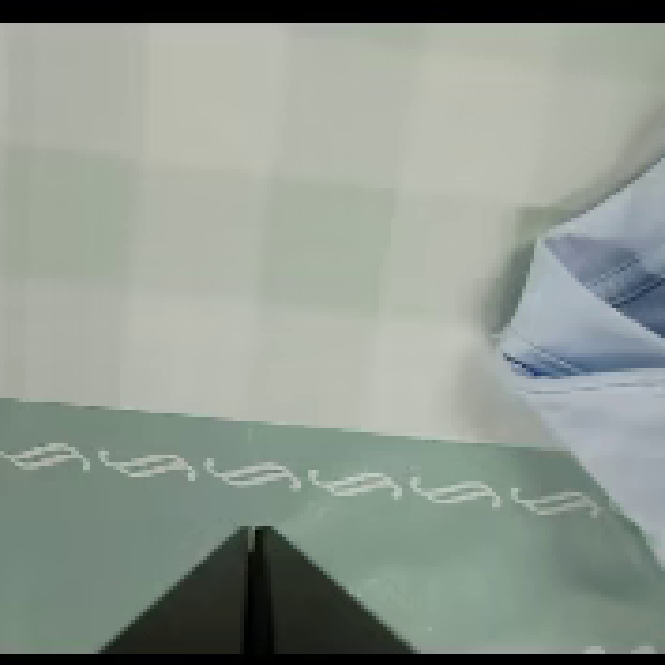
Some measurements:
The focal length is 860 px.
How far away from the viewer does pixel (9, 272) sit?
About 27.9 cm.

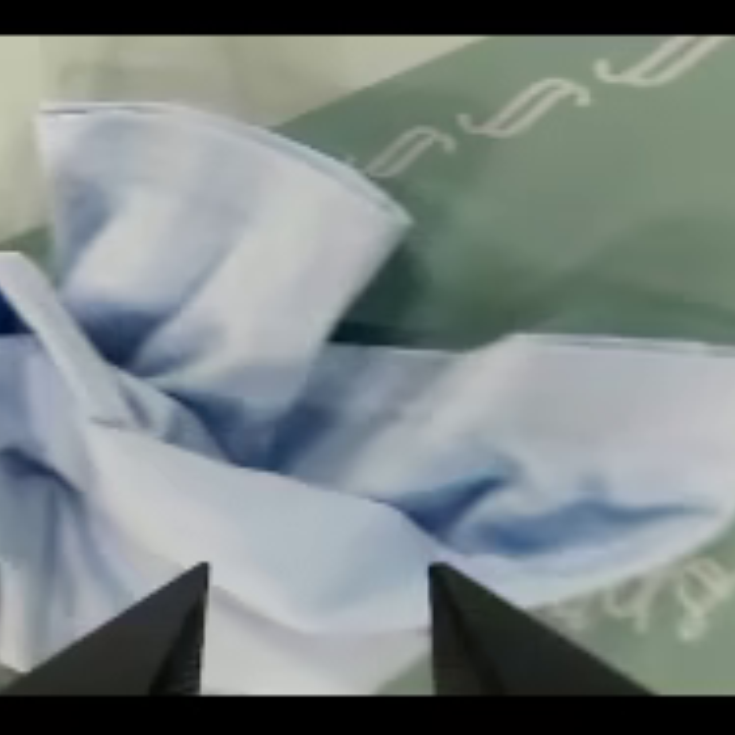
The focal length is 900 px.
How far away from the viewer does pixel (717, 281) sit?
About 20.8 cm.

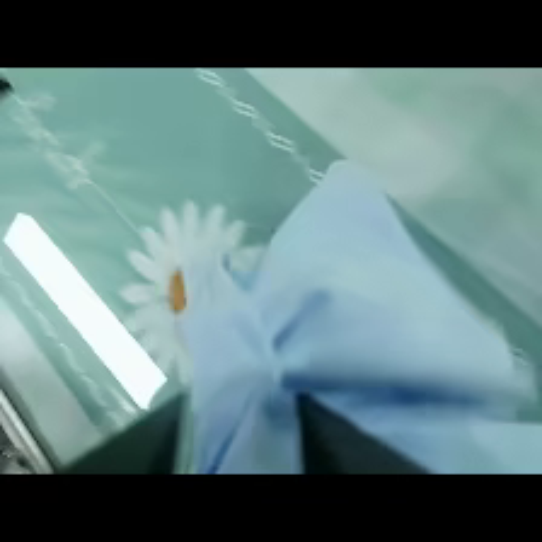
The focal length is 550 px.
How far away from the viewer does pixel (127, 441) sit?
About 14.8 cm.

